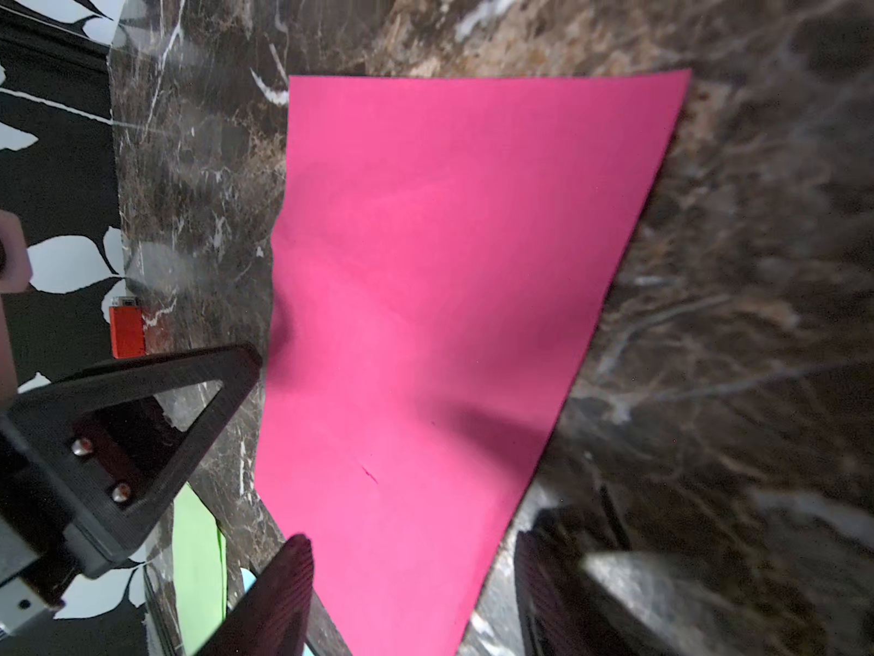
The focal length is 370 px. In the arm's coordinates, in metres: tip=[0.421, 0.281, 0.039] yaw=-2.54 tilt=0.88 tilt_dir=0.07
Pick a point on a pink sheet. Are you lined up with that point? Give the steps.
Pink sheet: at (467, 192)
Where the gripper would land if it went straight down: (464, 514)
Gap right in the picture ≈ 0.002 m
Gap up in the picture ≈ 0.087 m
Picture right, in the arm's axes = (cos(yaw), sin(yaw)) = (cos(-2.54), sin(-2.54)) = (-0.824, -0.566)
Picture up, in the arm's axes = (-sin(yaw), cos(yaw)) = (0.566, -0.824)
Move = gap right · picture right + gap up · picture up = 0.002 · (-0.824, -0.566) + 0.087 · (0.566, -0.824) = (0.048, -0.073) m
Goal = tip + move = (0.421, 0.281) + (0.048, -0.073) = (0.469, 0.208) m
Distance to move = √(0.048² + (-0.073)²) = 0.087 m
Lined up (within 0.02 m)? 0.087 ≥ 0.02, so no
